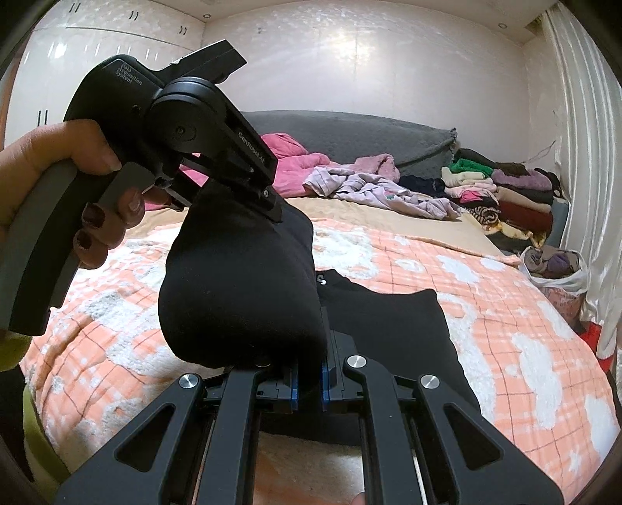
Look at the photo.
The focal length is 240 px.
Q: what is distance of the point at [367, 154] to the camera
I need it in cm. Return JSON.
A: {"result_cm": 186}
Q: How much is the distance from the point at [214, 263] to the point at [284, 340] (cm)? Return JSON.
A: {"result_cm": 4}
Q: Tell me which of the point at [284, 340] and the point at [234, 114] is more distant from the lens. Return JSON.
A: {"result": "point at [234, 114]"}
Q: Check: the point at [214, 263] nearer than 6 cm to camera? Return JSON.
A: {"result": false}
Q: Could you estimate how much farther the point at [291, 93] is from the camera than the point at [504, 174] (cm)? Return JSON.
A: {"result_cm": 77}
Q: How far into the scene is the point at [316, 336], counting from the camera (cm)? Return JSON.
A: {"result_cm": 8}
